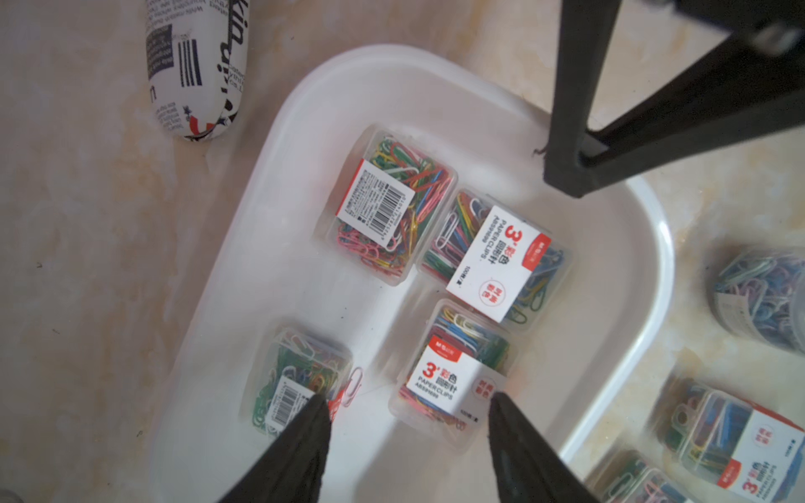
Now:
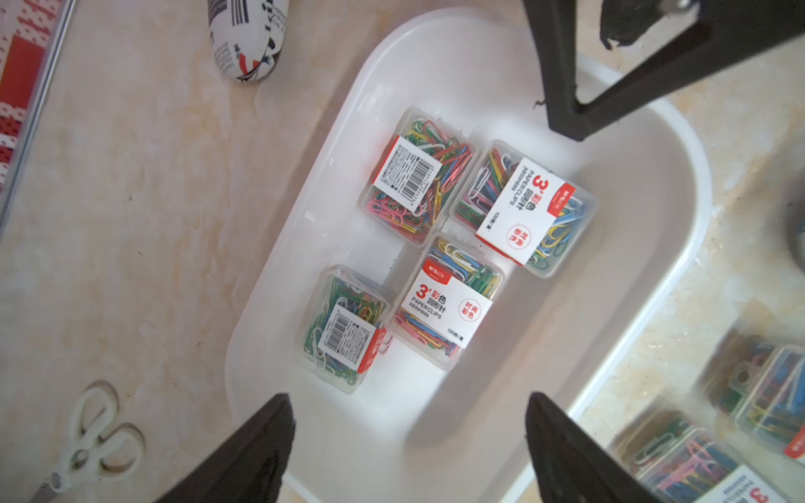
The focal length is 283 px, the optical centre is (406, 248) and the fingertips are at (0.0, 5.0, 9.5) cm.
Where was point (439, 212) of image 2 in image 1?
[414, 248]
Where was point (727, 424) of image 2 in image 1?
[671, 457]
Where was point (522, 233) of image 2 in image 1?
[496, 289]
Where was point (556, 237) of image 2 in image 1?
[532, 288]
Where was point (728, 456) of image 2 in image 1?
[678, 491]
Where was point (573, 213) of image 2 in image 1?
[551, 261]
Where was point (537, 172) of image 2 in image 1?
[509, 222]
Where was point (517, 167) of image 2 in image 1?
[488, 216]
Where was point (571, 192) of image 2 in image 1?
[547, 243]
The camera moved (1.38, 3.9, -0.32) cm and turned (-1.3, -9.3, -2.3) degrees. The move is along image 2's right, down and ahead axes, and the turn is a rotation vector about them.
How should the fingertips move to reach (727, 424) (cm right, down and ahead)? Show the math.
In image 1: (671, 457)
Lens distortion: small
With the camera's turn undone = (671, 457) rotated by (1.3, 9.3, 2.3) degrees = (756, 499)
Shift in y = 499 - 424 = 75 px
Pixels from centre = 499 - 248 = 251 px
Depth = (focal length * move down - pixels from centre * move ahead) / shift = (283 * 3.9 - 251 * (-0.32)) / 75 = (1103.7 - (-80.32)) / 75 = 1184.02 / 75 = 15.8 cm
Right of the camera ~ 18.0 cm
Down from the camera ~ 9.3 cm
Offset = (right, down, depth) - fingertips = (18.0, 9.3, 15.8) - (0.0, 5.0, 9.5) = (18.0, 4.3, 6.3) cm
Between the fingers? no
